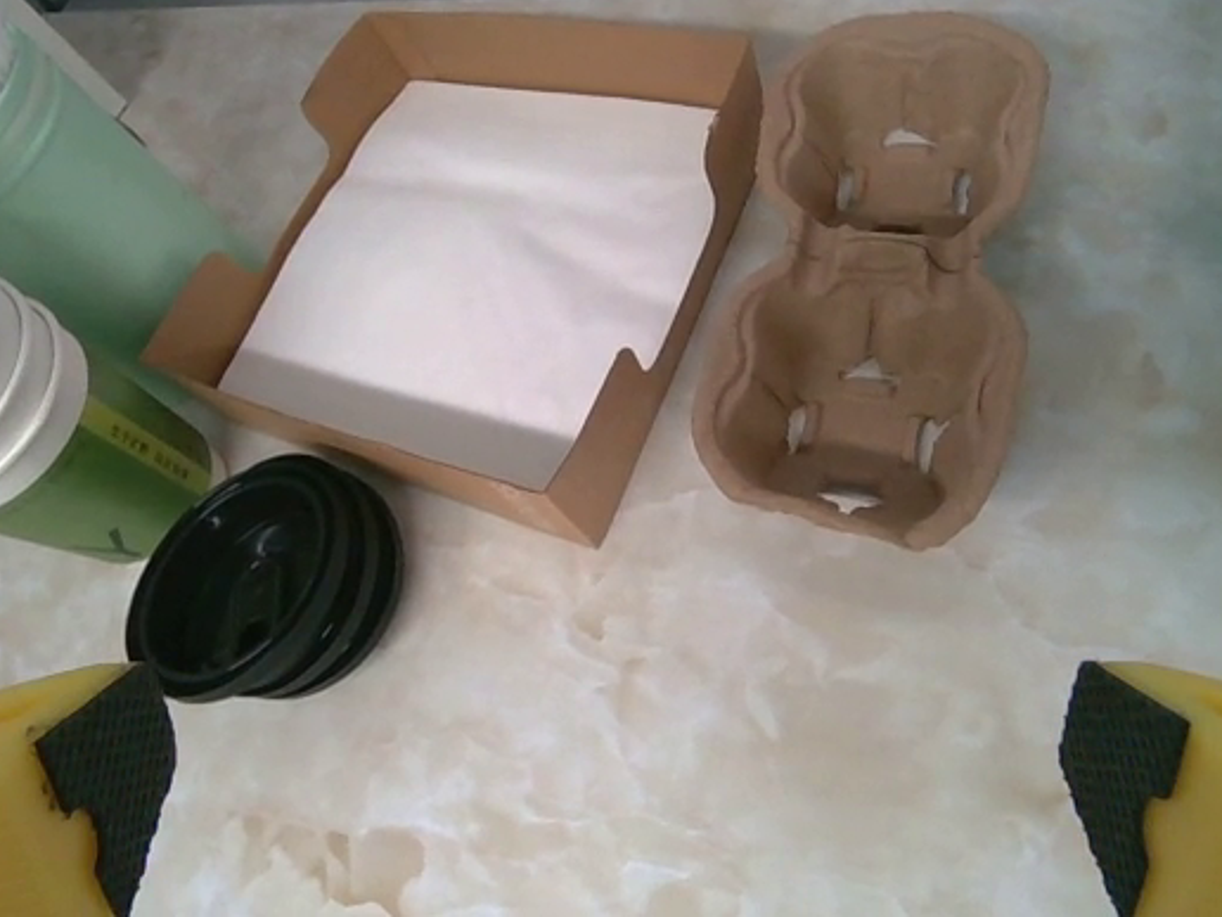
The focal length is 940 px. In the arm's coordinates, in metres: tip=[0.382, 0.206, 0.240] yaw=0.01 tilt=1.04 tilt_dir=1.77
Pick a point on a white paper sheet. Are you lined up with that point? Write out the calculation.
White paper sheet: at (505, 240)
Going straight down, the gripper lands at: (848, 861)
Gap right in the picture ≈ -0.116 m
Gap up in the picture ≈ 0.248 m
Picture right, in the arm's axes = (cos(yaw), sin(yaw)) = (cos(0.01), sin(0.01)) = (1.000, 0.010)
Picture up, in the arm's axes = (-sin(yaw), cos(yaw)) = (-0.010, 1.000)
Move = gap right * picture right + gap up * picture up = -0.116 * (1.000, 0.010) + 0.248 * (-0.010, 1.000) = (-0.118, 0.247) m
Goal = tip + move = (0.382, 0.206) + (-0.118, 0.247) = (0.264, 0.453) m
Length of the move = sqrt((-0.118)^2 + 0.247^2) = 0.274 m
Lined up (within 0.02 m)? 0.274 >= 0.02, so no
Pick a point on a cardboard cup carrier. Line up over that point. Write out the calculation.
Cardboard cup carrier: at (858, 394)
Going straight down, the gripper lands at: (848, 861)
Gap right in the picture ≈ 0.025 m
Gap up in the picture ≈ 0.154 m
Picture right, in the arm's axes = (cos(yaw), sin(yaw)) = (cos(0.01), sin(0.01)) = (1.000, 0.010)
Picture up, in the arm's axes = (-sin(yaw), cos(yaw)) = (-0.010, 1.000)
Move = gap right * picture right + gap up * picture up = 0.025 * (1.000, 0.010) + 0.154 * (-0.010, 1.000) = (0.023, 0.154) m
Goal = tip + move = (0.382, 0.206) + (0.023, 0.154) = (0.405, 0.360) m
Length of the move = sqrt(0.023^2 + 0.154^2) = 0.156 m
Lined up to begin with (within 0.02 m)? 0.156 >= 0.02, so no
